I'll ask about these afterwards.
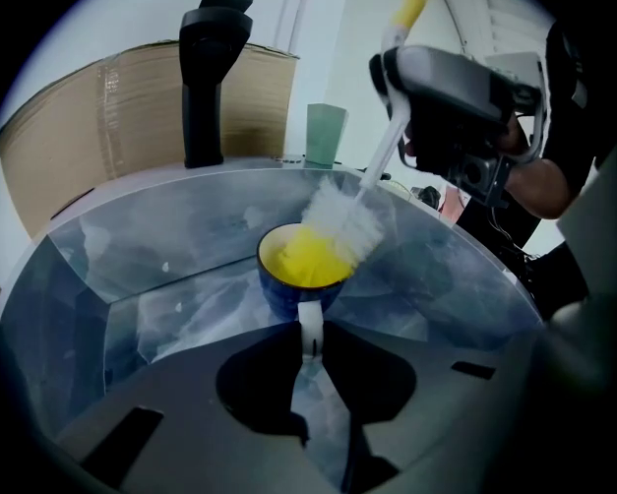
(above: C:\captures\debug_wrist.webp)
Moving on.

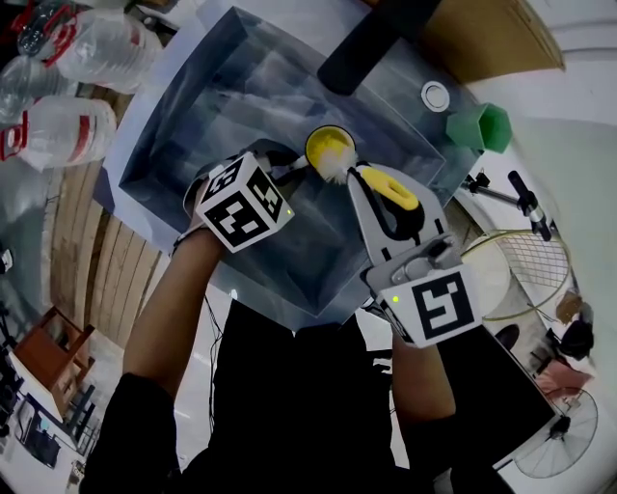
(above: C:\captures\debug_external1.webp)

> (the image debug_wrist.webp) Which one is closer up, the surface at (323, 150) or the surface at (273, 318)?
surface at (273, 318)
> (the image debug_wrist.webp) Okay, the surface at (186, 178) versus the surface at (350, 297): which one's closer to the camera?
surface at (186, 178)
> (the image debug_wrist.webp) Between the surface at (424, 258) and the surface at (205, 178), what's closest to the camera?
surface at (205, 178)
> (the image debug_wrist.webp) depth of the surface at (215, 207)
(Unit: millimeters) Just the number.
152
